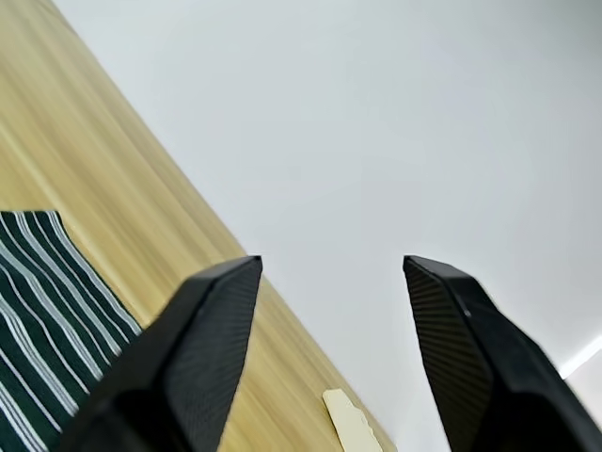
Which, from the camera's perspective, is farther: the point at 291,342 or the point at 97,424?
the point at 291,342

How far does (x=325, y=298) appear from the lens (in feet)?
2.213

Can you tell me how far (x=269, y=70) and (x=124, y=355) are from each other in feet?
2.373

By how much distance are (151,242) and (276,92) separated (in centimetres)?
44.3

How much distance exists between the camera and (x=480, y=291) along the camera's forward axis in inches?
2.63

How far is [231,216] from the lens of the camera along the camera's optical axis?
2.213 feet

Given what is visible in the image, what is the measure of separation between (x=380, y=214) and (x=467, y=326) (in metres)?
0.614

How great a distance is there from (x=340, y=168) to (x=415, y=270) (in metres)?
0.594

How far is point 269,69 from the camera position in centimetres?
64.9

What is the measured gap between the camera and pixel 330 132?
2.129ft

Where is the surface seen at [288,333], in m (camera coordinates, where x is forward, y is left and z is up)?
(0.633, 0.035, -0.204)

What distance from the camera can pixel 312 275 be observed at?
67.2 centimetres

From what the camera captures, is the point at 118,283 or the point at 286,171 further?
the point at 286,171

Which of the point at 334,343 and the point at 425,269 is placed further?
the point at 334,343

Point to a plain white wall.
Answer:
(375,140)

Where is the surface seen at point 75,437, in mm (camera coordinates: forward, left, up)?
(45, 37, -31)

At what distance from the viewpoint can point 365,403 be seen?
692 mm

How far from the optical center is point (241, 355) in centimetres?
8.6
